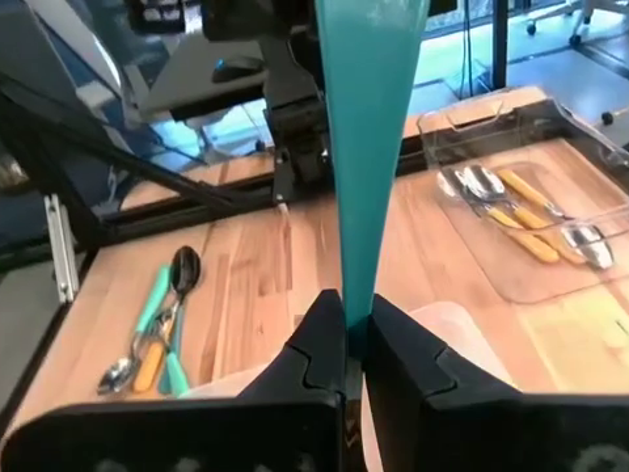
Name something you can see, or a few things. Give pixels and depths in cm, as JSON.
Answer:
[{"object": "teal spoon", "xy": [368, 146], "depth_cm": 7.5}]

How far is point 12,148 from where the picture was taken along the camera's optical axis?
56.5 cm

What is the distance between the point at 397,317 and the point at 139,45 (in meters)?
2.328

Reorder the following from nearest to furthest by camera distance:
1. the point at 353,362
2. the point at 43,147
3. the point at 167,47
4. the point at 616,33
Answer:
the point at 353,362
the point at 43,147
the point at 167,47
the point at 616,33

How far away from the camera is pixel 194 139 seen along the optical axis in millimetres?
2695

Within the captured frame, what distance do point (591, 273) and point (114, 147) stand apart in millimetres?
598

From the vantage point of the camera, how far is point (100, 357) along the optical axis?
0.498m

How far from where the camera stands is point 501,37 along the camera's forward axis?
7.762 feet

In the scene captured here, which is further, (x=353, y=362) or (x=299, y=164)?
(x=299, y=164)

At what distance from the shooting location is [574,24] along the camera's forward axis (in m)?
2.929

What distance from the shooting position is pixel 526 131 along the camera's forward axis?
0.610 meters

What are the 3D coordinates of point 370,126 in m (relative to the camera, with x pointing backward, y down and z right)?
(-0.074, -0.019, 0.010)

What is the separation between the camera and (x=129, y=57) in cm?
205.9

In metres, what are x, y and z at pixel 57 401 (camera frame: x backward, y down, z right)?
(-0.463, 0.180, -0.280)

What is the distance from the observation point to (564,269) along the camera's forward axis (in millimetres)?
426

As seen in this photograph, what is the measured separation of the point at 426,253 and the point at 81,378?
41.8cm

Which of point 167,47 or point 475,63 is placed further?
point 475,63

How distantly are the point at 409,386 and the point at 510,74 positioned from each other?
311.9cm
